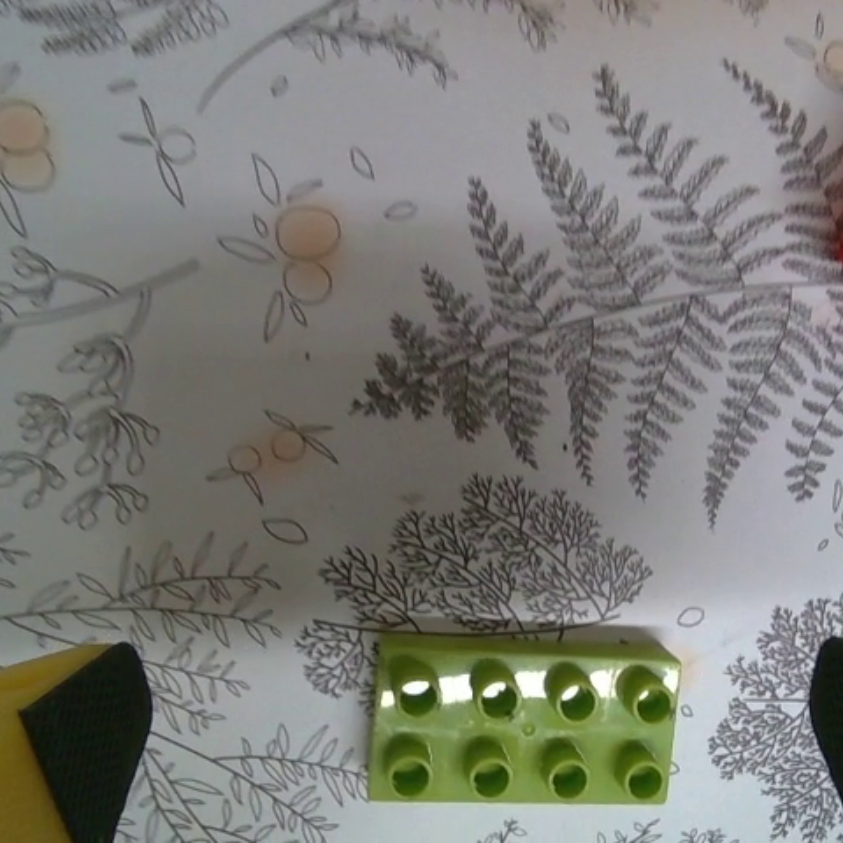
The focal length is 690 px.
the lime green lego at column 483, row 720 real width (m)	0.03
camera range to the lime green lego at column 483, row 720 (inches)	6
